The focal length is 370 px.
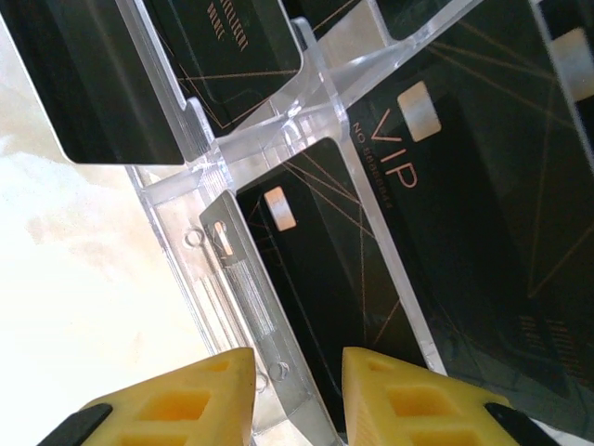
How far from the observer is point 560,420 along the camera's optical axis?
0.240ft

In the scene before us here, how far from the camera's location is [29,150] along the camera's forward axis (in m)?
0.13

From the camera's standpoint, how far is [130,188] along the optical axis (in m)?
0.14

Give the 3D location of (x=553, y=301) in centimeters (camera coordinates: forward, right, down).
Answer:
(6.7, 4.7, 1.4)

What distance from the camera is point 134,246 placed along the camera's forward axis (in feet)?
0.44

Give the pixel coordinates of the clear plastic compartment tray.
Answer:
(311, 88)

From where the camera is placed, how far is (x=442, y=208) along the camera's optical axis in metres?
0.08

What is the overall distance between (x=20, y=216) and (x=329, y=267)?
0.375 feet

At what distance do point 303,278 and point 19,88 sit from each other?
0.12 m

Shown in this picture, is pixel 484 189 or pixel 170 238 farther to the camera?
pixel 170 238

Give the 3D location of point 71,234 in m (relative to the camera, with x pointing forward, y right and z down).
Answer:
(0.131, -0.082, 0.003)

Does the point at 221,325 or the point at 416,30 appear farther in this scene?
the point at 221,325

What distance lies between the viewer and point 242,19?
8.0 centimetres

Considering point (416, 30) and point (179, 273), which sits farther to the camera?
point (179, 273)

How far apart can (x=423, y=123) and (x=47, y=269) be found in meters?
0.13

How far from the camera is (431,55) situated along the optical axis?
0.222 feet

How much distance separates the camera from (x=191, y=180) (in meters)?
0.14

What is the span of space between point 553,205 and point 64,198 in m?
0.15
